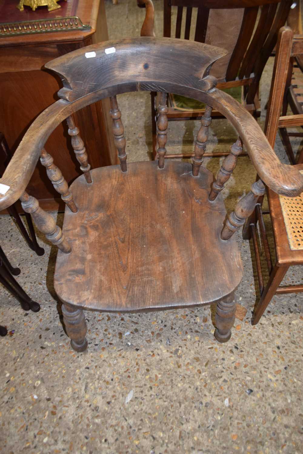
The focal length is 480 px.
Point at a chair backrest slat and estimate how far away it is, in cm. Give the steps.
Location: (258, 39)
Opposite edges: (241, 78), (272, 3)
Size in pixels = sqrt((272 - 241)^2 + (78 - 3)^2) = 81 px
True size ≈ 24.4 cm
Distance = focal length * true size / size in pixels = 480 * 24.4 / 81 = 144.6 cm
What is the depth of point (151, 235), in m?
1.204
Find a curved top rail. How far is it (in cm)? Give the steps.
Location: (135, 65)
Opposite edges: (49, 69), (226, 52)
Size in pixels = sqrt((226 - 49)^2 + (69 - 52)^2) = 178 px
True size ≈ 42.1 cm
Distance = focal length * true size / size in pixels = 480 * 42.1 / 178 = 113.5 cm
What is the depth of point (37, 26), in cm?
124.7
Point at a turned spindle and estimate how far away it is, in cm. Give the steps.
Location: (162, 128)
Opposite edges: (160, 168), (163, 93)
Size in pixels = sqrt((163 - 160)^2 + (168 - 93)^2) = 75 px
True size ≈ 19.6 cm
Distance = focal length * true size / size in pixels = 480 * 19.6 / 75 = 125.4 cm
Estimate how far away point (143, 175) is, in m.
1.325
